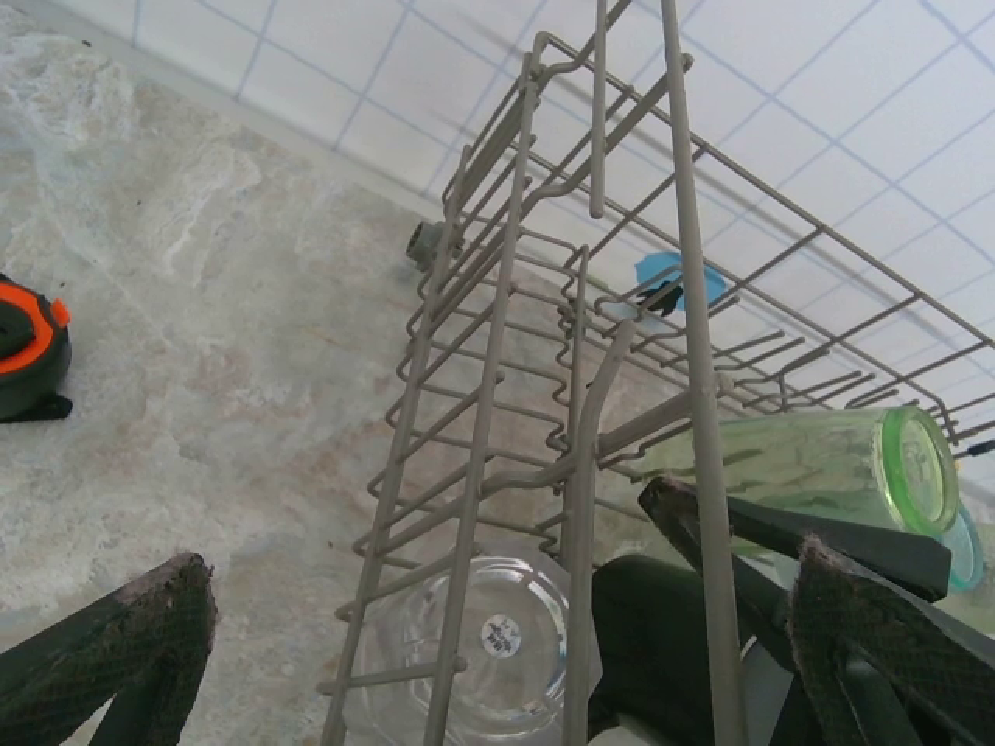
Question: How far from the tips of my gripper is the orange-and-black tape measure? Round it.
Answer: 25 cm

